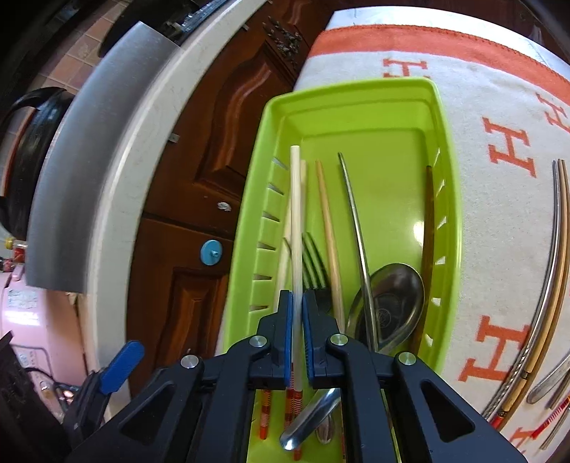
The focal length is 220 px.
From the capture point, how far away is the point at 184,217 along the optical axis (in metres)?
0.25

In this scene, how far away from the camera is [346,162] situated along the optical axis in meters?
0.15

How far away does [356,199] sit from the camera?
14.2 centimetres

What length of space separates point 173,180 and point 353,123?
0.653ft

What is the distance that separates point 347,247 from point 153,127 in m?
0.21

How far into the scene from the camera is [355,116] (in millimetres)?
138

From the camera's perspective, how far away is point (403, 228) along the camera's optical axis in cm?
12.2

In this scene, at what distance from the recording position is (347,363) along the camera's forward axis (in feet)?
0.21

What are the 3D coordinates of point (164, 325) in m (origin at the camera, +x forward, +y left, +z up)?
(0.236, 0.158, -0.120)

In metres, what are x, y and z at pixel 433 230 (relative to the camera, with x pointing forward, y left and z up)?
(0.110, -0.088, 0.002)

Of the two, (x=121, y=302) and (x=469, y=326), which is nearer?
(x=469, y=326)

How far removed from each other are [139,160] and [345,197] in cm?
18.8

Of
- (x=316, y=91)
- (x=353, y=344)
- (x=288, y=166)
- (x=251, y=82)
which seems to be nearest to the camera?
(x=353, y=344)

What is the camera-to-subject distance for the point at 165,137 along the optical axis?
0.614 feet

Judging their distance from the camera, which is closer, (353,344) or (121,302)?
(353,344)

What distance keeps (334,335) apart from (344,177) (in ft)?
0.35

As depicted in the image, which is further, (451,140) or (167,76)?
(167,76)

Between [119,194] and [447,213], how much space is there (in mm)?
243

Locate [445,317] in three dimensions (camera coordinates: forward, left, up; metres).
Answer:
(0.069, -0.067, -0.035)

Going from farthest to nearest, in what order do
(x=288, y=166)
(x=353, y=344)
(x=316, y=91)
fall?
1. (x=288, y=166)
2. (x=316, y=91)
3. (x=353, y=344)

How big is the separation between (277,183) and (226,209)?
6.94 inches

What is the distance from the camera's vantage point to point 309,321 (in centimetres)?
9.2

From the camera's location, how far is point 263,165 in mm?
140
